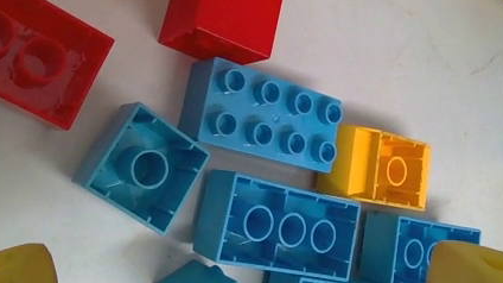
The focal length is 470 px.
If you cut out the small yellow lego at <383, 168> and the blue legos and pasted them in a row reversing their left-to-right order, which would be leftmost, the blue legos or the small yellow lego at <383, 168>?
Answer:
The small yellow lego
From the camera's view, can you rule out the small yellow lego at <383, 168> being to the left of the blue legos?
Answer:
Yes
